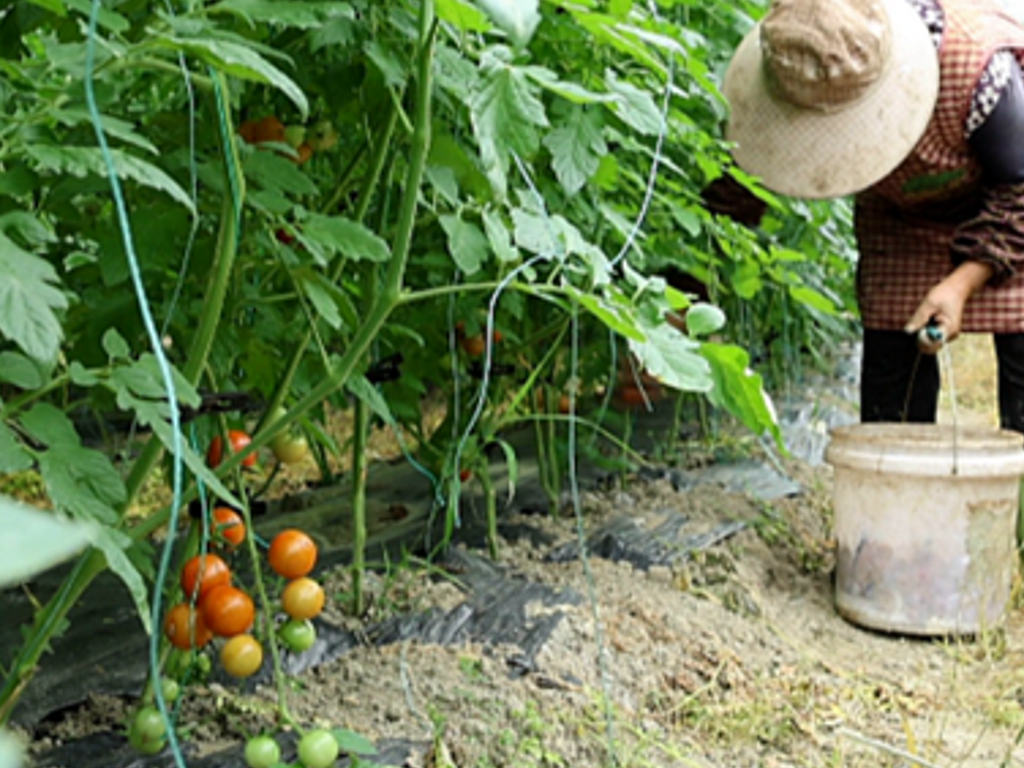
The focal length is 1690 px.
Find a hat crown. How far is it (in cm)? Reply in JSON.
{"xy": [823, 39], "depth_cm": 252.9}
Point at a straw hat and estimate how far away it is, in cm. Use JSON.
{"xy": [832, 85], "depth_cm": 258.0}
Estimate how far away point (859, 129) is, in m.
2.628
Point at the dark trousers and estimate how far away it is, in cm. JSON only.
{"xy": [1019, 390], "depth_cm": 284.8}
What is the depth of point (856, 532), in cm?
263.3
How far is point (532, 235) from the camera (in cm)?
180.7
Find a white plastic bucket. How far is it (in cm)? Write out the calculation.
Pixel: (924, 526)
Endpoints: (924, 426), (927, 635)
Size in the image = sqrt((927 - 924)^2 + (635 - 426)^2) = 209 px
Actual size: about 32.2 cm
Depth = focal length * actual size / size in the image = 1690 * 32.2 / 209 = 260.4 cm
